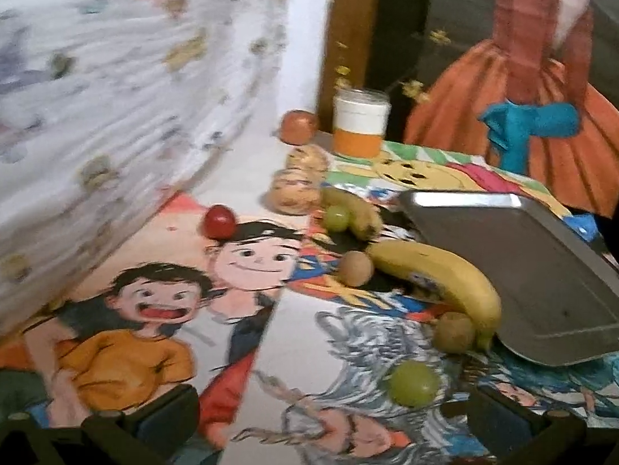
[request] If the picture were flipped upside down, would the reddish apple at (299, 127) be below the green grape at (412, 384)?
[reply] yes
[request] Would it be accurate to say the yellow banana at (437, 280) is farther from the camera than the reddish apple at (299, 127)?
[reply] no
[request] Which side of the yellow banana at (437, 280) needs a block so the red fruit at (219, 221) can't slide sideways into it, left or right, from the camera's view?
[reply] left
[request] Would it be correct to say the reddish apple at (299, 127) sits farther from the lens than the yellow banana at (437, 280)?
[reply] yes
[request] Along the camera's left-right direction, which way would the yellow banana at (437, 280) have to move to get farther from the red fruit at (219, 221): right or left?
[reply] right
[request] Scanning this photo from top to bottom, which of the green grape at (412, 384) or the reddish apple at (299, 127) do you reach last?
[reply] the green grape
